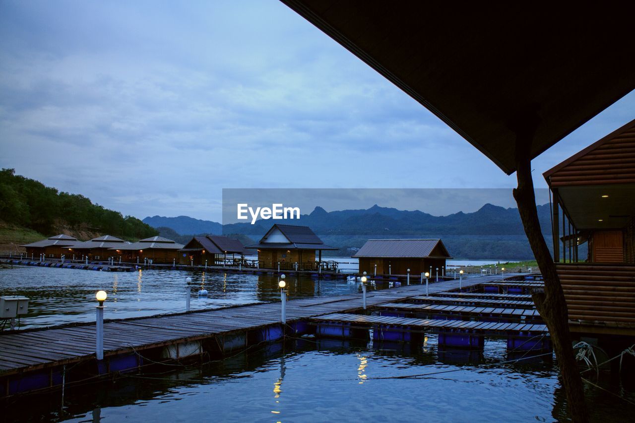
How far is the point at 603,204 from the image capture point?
1550 centimetres

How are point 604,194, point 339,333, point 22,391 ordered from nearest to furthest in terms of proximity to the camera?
point 22,391 → point 604,194 → point 339,333

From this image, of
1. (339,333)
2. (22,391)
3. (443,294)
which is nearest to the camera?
(22,391)

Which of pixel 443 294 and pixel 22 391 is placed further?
pixel 443 294

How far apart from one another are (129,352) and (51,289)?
85.6 feet

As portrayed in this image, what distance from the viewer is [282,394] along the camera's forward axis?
10.4m

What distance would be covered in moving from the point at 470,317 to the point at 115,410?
14.3m

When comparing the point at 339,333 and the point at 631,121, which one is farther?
the point at 339,333

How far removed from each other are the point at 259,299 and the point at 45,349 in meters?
19.1

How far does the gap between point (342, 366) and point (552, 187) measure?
24.1ft

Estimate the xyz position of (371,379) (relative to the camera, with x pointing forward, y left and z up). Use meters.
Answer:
(11.73, -1.36, -4.25)

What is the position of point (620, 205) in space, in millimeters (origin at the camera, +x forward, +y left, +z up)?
(15602, -10168, 200)

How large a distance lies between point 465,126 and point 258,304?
16.0 meters

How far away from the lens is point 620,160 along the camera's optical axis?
36.5ft

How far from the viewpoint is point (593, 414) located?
30.0 feet

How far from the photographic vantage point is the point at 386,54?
427 centimetres

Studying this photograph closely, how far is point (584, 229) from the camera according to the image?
27266mm

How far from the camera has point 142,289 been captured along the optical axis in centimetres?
3409

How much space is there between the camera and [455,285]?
1358 inches

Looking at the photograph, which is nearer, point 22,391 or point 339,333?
point 22,391

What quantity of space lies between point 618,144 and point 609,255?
823 inches

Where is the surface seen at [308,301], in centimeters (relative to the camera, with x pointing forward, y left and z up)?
(2233, 42, -434)

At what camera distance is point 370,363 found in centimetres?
1344
